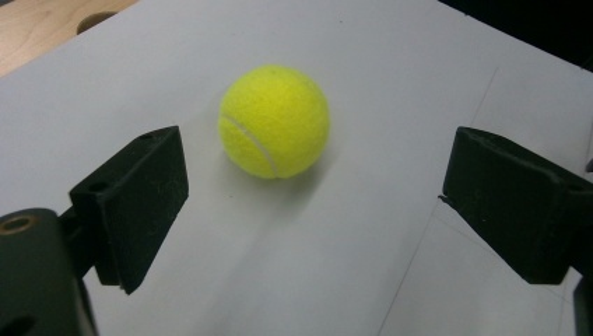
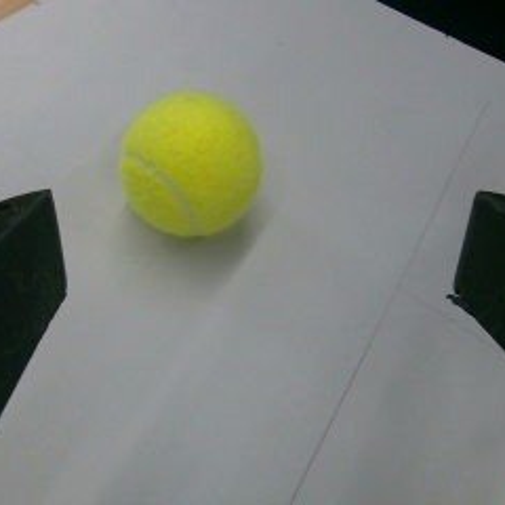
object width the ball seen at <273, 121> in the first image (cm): 6.2
